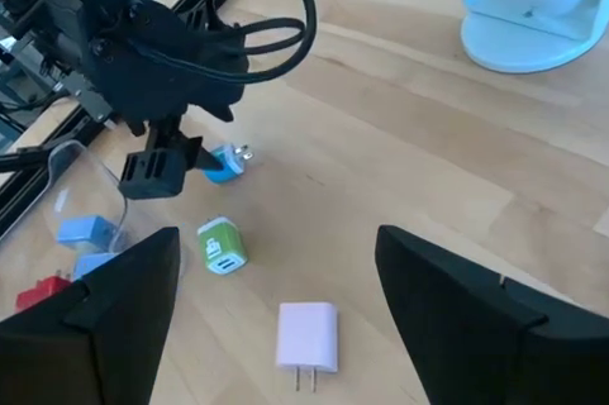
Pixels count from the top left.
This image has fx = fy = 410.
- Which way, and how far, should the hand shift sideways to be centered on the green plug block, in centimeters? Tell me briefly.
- About 3.0 cm to the left, I think.
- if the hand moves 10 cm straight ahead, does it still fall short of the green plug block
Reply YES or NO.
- YES.
